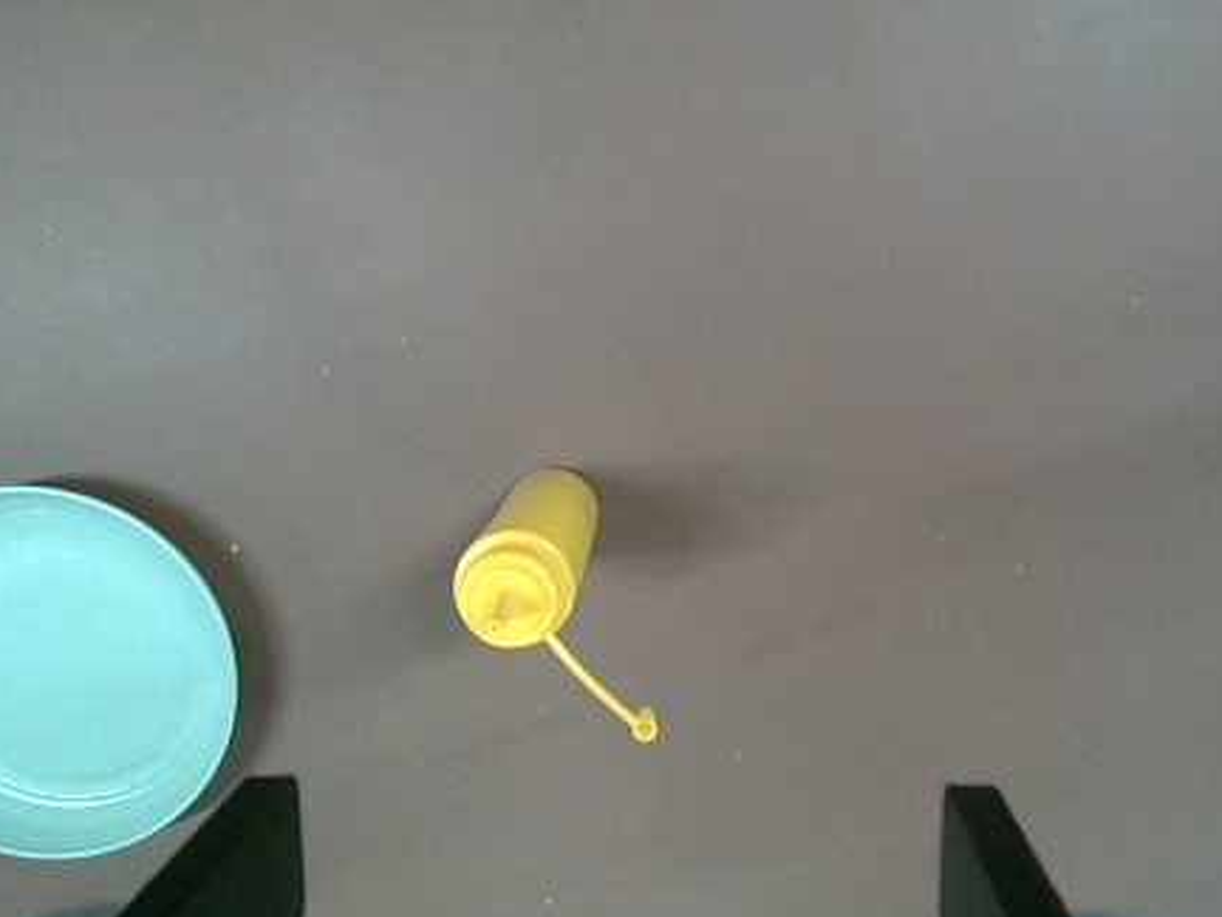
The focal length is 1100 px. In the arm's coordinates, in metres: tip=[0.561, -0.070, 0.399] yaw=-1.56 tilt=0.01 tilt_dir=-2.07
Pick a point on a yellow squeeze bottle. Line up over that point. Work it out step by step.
Yellow squeeze bottle: pixel (516, 581)
Where the gripper would land: (668, 432)
Gap right in the image ≈ -0.057 m
Gap up in the image ≈ -0.036 m
Image right, in the arm's axes = (cos(yaw), sin(yaw)) = (cos(-1.56), sin(-1.56)) = (0.011, -1.000)
Image up, in the arm's axes = (-sin(yaw), cos(yaw)) = (1.000, 0.011)
Move = gap right × image right + gap up × image up = -0.057 × (0.011, -1.000) + (-0.036) × (1.000, 0.011) = (-0.037, 0.057) m
Target = tip + move = (0.561, -0.070) + (-0.037, 0.057) = (0.524, -0.013) m
Length of the move = √((-0.037)² + 0.057²) = 0.068 m
Lined up to begin with (within 0.02 m)? 0.068 ≥ 0.02, so no
